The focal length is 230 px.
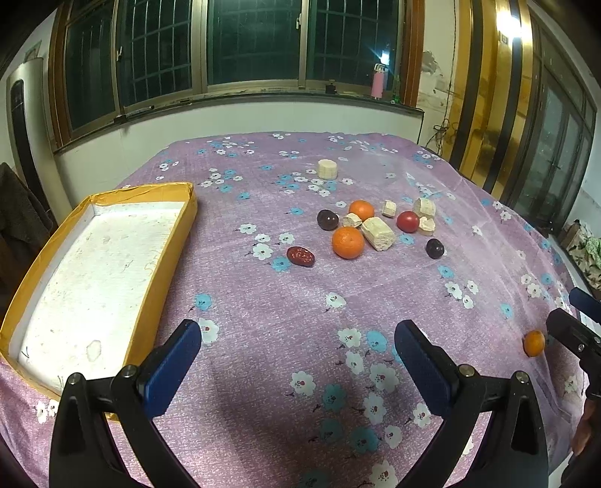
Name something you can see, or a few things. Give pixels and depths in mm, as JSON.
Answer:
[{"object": "tabletop", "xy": [262, 307], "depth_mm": 200}, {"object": "tomato", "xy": [408, 221], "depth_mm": 280}, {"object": "tray", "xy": [188, 210], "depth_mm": 259}]

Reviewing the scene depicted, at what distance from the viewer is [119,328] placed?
16.3 centimetres

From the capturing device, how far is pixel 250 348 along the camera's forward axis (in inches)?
6.67

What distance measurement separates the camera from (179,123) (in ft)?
3.520

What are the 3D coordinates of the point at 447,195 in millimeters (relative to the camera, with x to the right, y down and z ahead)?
(292, -113, 373)

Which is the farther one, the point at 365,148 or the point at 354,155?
the point at 365,148

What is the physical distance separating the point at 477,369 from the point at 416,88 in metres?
1.495

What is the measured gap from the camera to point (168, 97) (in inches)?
40.97

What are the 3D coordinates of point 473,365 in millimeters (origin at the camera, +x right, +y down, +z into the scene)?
(159, 102, 147)

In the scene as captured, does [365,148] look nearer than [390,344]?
No

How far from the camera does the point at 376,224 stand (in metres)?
0.252

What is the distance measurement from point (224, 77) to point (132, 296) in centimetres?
142.1

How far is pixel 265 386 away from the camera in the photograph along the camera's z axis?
0.147 meters

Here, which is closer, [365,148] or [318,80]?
[365,148]

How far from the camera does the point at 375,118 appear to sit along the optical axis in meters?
1.153

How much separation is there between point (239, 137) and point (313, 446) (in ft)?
2.276

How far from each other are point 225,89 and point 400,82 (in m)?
1.055

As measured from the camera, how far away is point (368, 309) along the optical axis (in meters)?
0.200
